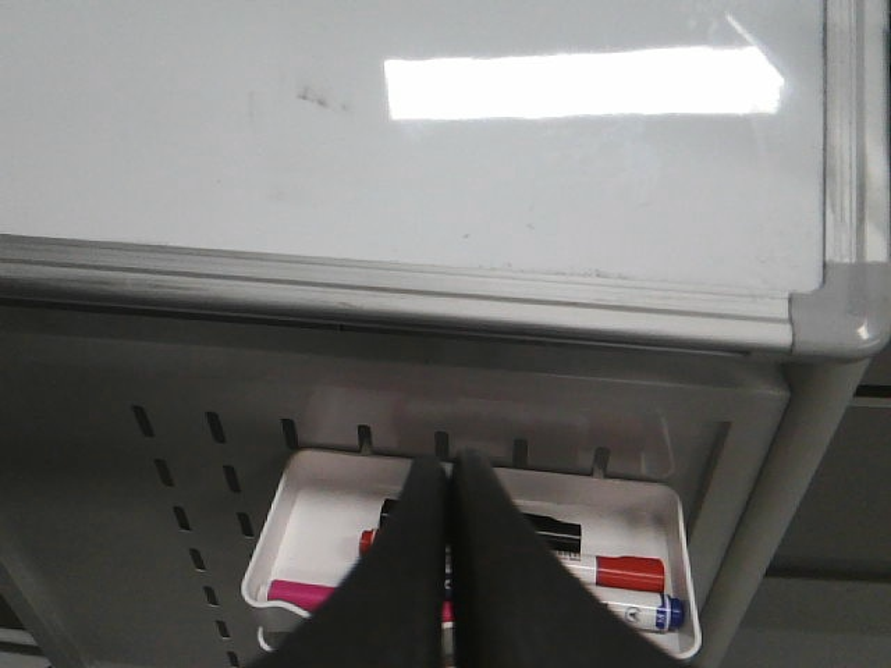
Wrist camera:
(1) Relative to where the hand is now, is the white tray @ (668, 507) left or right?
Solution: Right.
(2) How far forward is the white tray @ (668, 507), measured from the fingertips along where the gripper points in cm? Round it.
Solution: Roughly 19 centimetres.
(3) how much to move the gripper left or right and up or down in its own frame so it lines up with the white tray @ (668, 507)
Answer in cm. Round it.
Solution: 11 centimetres right, then 14 centimetres down.
